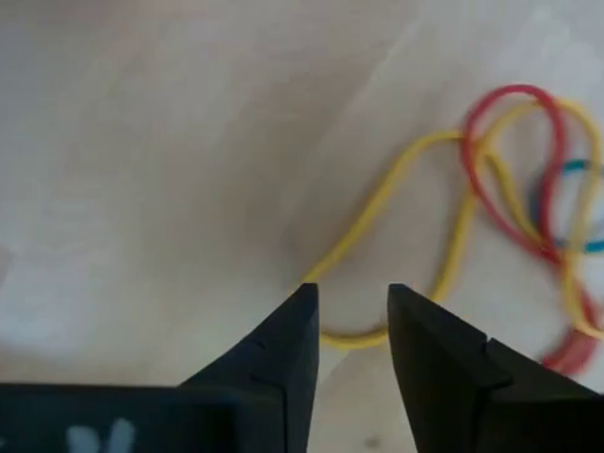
**What's the depth to pixel (146, 285) in inches?**
4.6in.

**Is pixel (23, 199) in front of pixel (508, 337), as seen from the camera? True or false?**
True.

**Give the depth of pixel (359, 206) relative to the camera. I need it in inches.**
4.5in.

**What is the distance between the camera and pixel (205, 296) in inches?**
4.7in.

**distance camera pixel (381, 178)
I need it in inches.**
4.4in.

**What distance is there between pixel (381, 178) and pixel (23, 199) in inches?**
3.8in.

